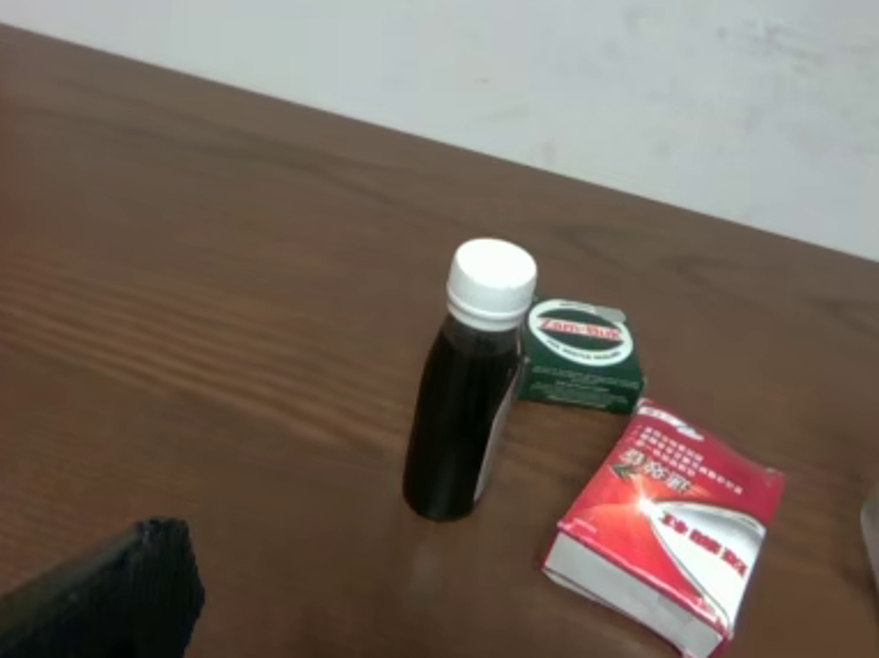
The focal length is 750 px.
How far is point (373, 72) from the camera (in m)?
0.61
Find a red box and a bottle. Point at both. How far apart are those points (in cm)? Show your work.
Red box: at (654, 551), depth ≈ 26.8 cm
Bottle: at (465, 396), depth ≈ 26.7 cm
Offset in the image plane ≈ 8.8 cm
Depth offset = 26.8 − 26.7 = 0.1 cm
Distance = √(offset in the image plane² + depth offset²) = √(8.8² + 0.1²) = 8.8 cm
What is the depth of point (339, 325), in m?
0.39
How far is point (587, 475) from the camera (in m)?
0.34
